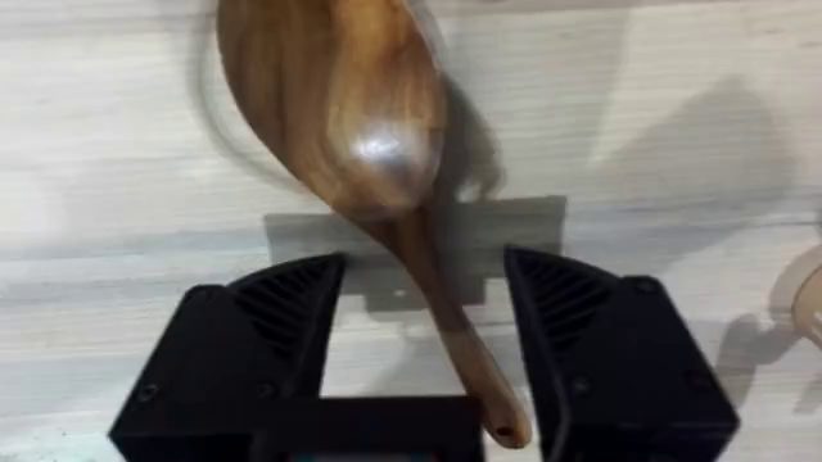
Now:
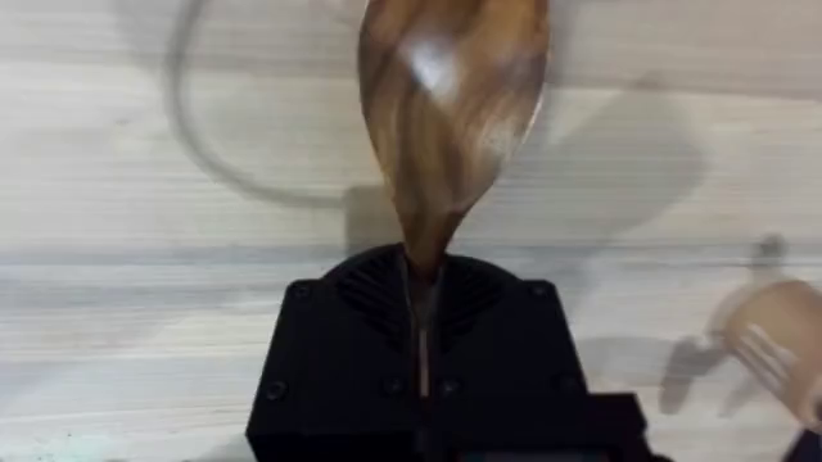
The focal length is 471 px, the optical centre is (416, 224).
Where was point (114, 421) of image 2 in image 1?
[105, 420]
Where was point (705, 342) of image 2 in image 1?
[767, 321]
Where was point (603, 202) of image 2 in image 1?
[608, 152]
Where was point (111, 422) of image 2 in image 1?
[101, 421]
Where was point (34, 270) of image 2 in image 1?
out of view
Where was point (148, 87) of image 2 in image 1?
[58, 59]
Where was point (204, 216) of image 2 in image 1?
[147, 199]
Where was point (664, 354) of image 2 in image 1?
[714, 338]
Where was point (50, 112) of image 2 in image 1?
out of view
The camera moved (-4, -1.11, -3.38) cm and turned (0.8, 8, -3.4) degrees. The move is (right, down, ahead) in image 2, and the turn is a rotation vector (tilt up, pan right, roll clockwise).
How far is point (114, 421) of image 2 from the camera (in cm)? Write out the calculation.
In image 1: (105, 420)
Lens distortion: small
Corrected for the turn = (105, 420) rotated by (-0.8, -8, 3.4) degrees = (-16, 428)
Parallax in x = -16 - 114 = -130 px
Pixels from centre = -16 - 416 = -432 px
Depth = (focal length · move right - pixels from centre · move ahead) / parallax = (471 · (-4) - (-432) · (-3.38)) / (-130) = (-1884 - 1460.16) / (-130) = -3344.16 / (-130) = 25.7 cm
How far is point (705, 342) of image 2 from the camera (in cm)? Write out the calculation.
In image 1: (767, 321)
Lens distortion: small
Corrected for the turn = (767, 321) rotated by (-0.8, -8, 3.4) degrees = (669, 336)
Parallax in x = 669 - 705 = -36 px
Pixels from centre = 669 - 416 = 253 px
Depth = (focal length · move right - pixels from centre · move ahead) / parallax = (471 · (-4) - 253 · (-3.38)) / (-36) = (-1884 - (-855.14)) / (-36) = -1028.86 / (-36) = 28.6 cm
